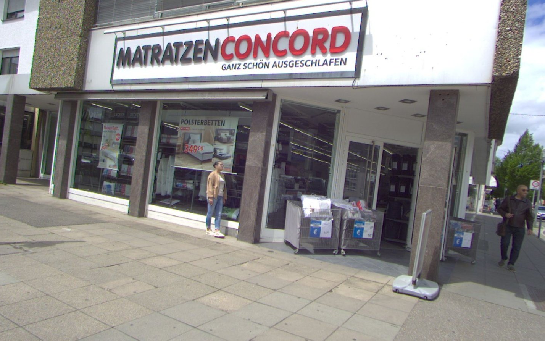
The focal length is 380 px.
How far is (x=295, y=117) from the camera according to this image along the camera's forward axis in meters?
10.1

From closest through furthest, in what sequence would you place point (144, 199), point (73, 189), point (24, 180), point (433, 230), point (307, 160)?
point (433, 230)
point (144, 199)
point (73, 189)
point (24, 180)
point (307, 160)

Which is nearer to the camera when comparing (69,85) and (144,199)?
(144,199)

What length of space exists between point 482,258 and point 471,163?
7.00ft

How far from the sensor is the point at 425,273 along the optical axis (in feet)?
18.8

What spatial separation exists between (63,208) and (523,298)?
9444mm

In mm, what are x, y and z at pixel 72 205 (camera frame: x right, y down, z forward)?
(-5154, 875, 9532)

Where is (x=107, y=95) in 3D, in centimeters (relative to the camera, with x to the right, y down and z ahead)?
(-414, -181, 939)

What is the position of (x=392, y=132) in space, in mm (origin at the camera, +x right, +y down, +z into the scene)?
(2584, -780, 8275)

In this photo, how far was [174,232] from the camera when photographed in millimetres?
7519

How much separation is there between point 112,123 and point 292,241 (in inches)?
322

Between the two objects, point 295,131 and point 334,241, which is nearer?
point 334,241

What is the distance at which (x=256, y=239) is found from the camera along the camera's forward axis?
7.36 m

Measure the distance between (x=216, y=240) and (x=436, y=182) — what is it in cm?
403

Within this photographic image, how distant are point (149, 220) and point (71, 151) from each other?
147 inches

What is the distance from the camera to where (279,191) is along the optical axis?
8544mm

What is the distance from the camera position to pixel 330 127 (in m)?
11.1

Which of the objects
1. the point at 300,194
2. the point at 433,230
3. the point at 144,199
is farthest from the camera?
the point at 144,199

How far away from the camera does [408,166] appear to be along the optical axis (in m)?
9.37

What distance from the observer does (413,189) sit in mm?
9378

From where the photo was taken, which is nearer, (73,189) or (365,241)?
(365,241)

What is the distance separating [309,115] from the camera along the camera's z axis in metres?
9.40

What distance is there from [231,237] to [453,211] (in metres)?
5.30
